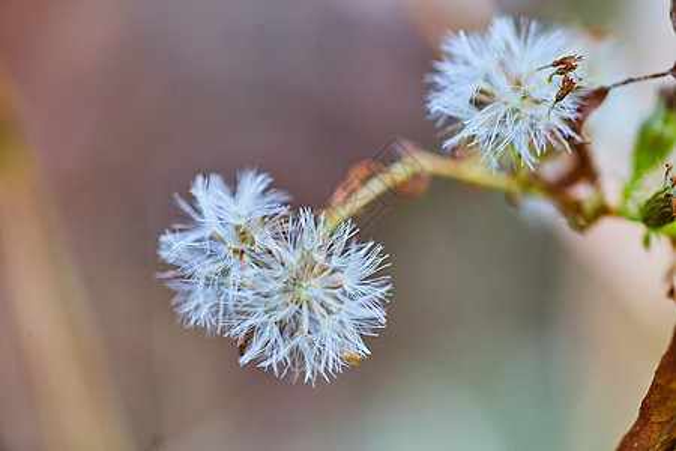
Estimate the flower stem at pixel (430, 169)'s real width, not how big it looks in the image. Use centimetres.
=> ~0.2 centimetres
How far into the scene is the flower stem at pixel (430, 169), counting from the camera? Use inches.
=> ~3.4 inches
